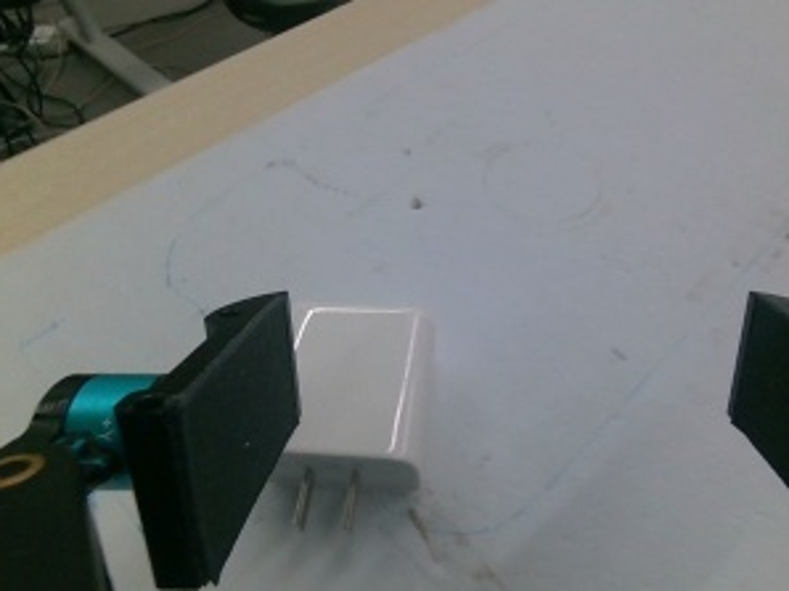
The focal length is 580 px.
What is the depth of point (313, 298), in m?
0.202
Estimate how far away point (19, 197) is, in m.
0.234
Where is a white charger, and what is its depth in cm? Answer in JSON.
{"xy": [364, 345], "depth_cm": 16.5}
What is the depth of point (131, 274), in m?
0.208
